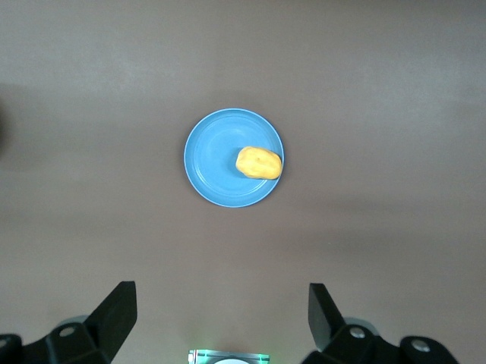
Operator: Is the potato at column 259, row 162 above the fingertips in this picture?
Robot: Yes.
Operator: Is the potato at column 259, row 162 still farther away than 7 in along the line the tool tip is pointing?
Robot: Yes
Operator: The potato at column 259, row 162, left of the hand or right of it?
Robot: I'm going with right.
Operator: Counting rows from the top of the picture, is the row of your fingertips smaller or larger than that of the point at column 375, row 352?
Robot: The row number is smaller for the fingertips.
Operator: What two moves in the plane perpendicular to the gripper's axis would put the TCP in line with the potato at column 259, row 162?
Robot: Move the gripper 1.6 in right and 2.1 in up.
